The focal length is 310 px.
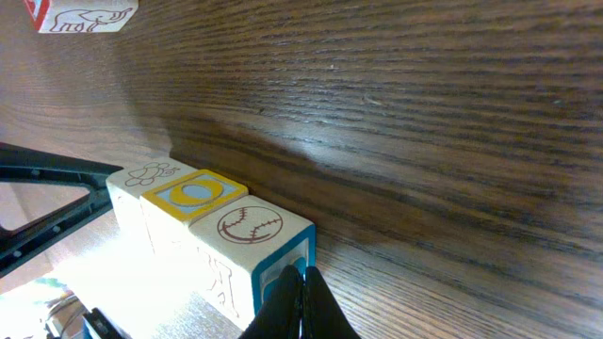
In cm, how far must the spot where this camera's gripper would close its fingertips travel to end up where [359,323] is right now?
3.1

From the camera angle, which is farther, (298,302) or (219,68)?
(219,68)

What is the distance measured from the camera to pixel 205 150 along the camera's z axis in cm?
12.9

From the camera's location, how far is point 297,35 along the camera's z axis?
0.082 metres

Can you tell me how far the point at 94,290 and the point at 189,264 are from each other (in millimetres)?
458

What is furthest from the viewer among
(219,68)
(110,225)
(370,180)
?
(110,225)

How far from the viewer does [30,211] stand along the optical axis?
59.6 cm

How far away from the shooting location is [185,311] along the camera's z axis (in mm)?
221

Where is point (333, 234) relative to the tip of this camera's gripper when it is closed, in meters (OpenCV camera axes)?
(0.011, -0.013, 0.004)

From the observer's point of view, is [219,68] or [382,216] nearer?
[382,216]

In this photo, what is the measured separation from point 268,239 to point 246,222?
0.038ft

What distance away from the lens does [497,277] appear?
70 mm

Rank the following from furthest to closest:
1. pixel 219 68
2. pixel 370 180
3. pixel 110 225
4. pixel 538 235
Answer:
pixel 110 225
pixel 219 68
pixel 370 180
pixel 538 235

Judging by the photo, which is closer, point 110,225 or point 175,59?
point 175,59

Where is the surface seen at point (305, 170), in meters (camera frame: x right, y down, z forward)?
(0.002, 0.001, 0.097)

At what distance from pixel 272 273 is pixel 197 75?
0.078 m

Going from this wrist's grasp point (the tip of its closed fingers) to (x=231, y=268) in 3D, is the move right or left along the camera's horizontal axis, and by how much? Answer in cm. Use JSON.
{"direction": "left", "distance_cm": 1.9}

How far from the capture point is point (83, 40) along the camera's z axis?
0.171 meters

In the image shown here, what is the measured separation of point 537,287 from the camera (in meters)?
0.066

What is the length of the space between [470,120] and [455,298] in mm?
47

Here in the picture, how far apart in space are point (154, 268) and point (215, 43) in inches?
7.68

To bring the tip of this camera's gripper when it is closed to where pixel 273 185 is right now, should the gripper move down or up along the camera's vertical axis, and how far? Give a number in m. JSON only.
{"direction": "up", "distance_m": 0.029}

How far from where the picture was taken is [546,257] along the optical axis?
0.063 meters

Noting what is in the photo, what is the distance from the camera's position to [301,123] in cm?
9.2

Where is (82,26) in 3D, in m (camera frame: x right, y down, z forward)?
(-0.089, -0.059, 0.125)

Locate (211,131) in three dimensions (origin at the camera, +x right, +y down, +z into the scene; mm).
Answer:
(-35, -15, 122)
